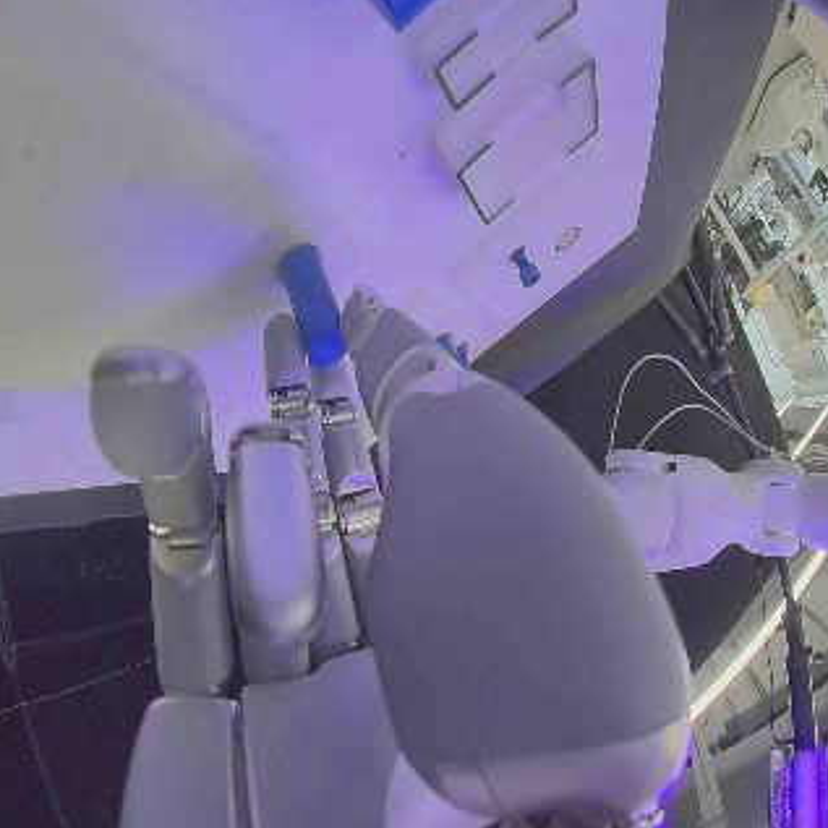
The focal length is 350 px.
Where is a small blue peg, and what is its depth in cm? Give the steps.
Position in the image: (309, 301)
Opposite edges: (294, 246), (331, 363)
Size in the image = sqrt((331 - 294)^2 + (363 - 246)^2) = 123 px
True size ≈ 4.6 cm
Depth = focal length * true size / size in the image = 350 * 4.6 / 123 = 13.1 cm
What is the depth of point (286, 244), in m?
0.135
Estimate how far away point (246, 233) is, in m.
0.120
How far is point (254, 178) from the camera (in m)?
0.104
